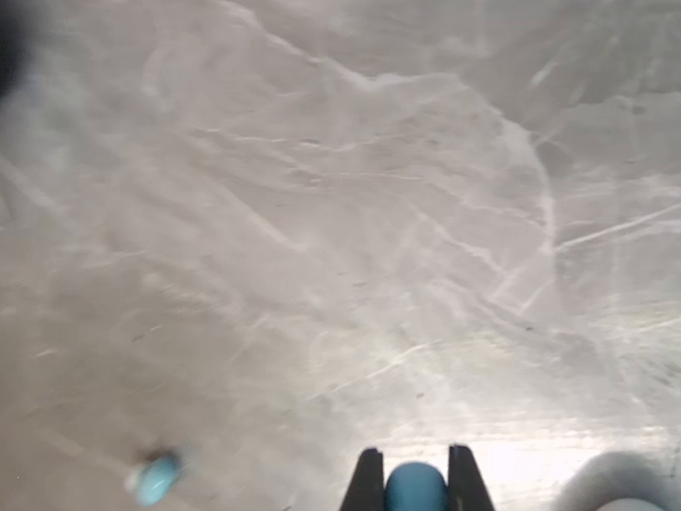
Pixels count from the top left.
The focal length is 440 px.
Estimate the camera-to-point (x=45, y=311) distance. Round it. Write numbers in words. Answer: Twenty-eight centimetres
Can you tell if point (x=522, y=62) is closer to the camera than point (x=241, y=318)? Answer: Yes
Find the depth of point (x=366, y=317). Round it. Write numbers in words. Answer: Twenty centimetres
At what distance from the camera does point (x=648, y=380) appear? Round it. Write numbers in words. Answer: Sixteen centimetres
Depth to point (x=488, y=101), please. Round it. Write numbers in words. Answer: Seventeen centimetres
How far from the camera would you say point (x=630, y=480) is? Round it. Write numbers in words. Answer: Seventeen centimetres
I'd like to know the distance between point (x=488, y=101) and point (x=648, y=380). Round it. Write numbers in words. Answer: Twelve centimetres
